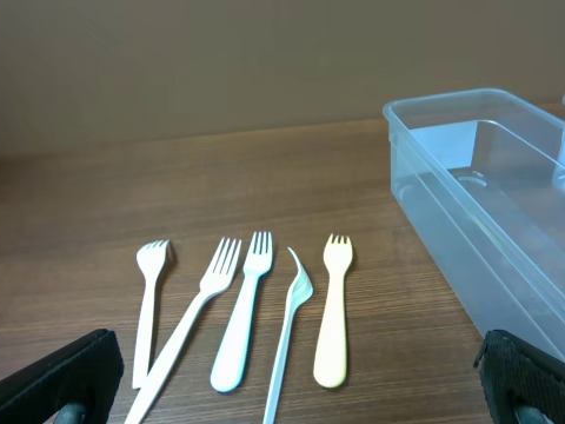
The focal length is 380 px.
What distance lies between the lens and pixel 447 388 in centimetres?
24.2

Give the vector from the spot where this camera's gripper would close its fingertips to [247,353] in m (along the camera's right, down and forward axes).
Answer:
(-0.029, 0.070, 0.187)

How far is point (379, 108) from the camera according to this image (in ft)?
1.957

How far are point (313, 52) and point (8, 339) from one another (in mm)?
484

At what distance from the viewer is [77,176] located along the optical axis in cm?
55.6

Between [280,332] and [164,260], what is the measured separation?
0.137 m

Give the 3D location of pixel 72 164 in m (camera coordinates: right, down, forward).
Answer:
(-0.316, -0.072, 0.592)

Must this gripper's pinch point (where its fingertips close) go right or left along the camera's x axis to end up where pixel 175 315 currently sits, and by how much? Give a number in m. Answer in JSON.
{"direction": "left", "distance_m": 0.092}

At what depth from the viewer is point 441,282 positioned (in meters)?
0.315

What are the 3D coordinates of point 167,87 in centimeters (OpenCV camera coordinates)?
(-17.1, -18.6, 58.0)

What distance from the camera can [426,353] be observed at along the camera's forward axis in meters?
0.264

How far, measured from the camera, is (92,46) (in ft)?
1.797

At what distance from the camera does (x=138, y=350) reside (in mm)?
294

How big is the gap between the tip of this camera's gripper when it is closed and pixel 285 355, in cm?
19.5

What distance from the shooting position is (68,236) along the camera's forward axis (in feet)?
1.432

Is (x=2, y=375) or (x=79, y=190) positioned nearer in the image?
(x=2, y=375)

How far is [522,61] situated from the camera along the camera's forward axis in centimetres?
54.9

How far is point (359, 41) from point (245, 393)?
18.81 inches

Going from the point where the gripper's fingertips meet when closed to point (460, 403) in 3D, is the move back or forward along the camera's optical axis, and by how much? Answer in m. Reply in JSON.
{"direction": "forward", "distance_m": 0.138}

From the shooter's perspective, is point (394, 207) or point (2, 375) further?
point (394, 207)

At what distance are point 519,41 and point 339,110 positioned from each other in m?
0.276

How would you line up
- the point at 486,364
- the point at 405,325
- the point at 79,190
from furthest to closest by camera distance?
the point at 79,190 → the point at 405,325 → the point at 486,364

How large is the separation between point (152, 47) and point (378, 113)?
348 millimetres

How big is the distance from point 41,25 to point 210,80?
0.231 meters

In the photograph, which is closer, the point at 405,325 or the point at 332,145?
the point at 405,325

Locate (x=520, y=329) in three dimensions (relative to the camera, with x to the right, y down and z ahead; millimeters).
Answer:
(139, 68, 214)

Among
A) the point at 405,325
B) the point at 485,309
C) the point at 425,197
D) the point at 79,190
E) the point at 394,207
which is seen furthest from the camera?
the point at 79,190
